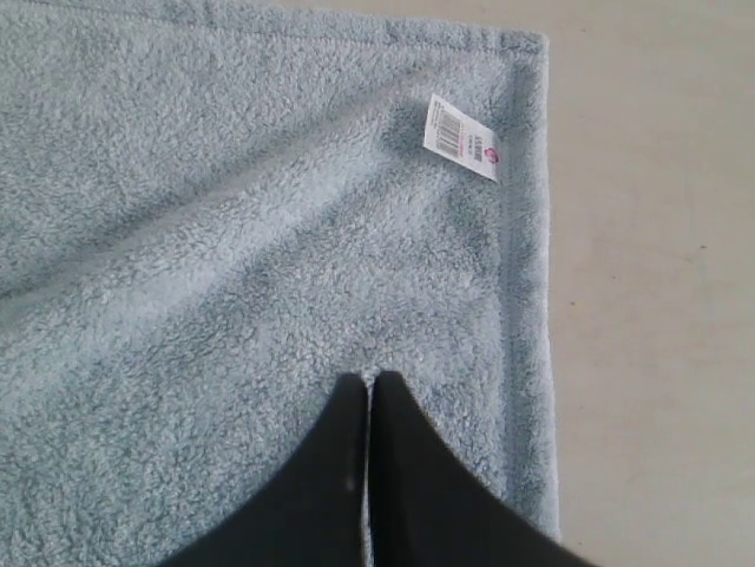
Q: Determine whether the tag is wider than 2.4 in. Yes or no?
A: no
Q: Work out how far the towel at (235, 235) is from the tag at (461, 139). I need it in inches. Reply in plain English.
A: The distance is about 4.4 in.
Q: How far into the scene is the tag, counting from the camera? I need it in inches. Reply in plain English.
A: 10.6 in, roughly.
